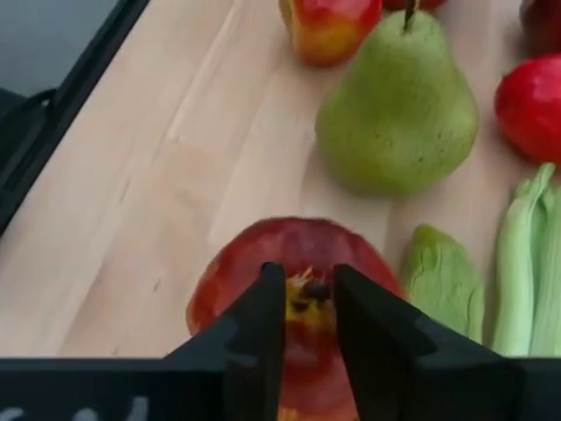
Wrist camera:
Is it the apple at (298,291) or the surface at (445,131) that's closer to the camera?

apple at (298,291)

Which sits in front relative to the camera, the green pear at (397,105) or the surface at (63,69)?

green pear at (397,105)

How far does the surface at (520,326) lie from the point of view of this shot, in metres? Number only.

0.161

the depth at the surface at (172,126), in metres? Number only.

0.222

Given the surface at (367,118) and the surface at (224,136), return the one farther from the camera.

surface at (224,136)

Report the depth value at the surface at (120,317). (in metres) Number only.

0.175

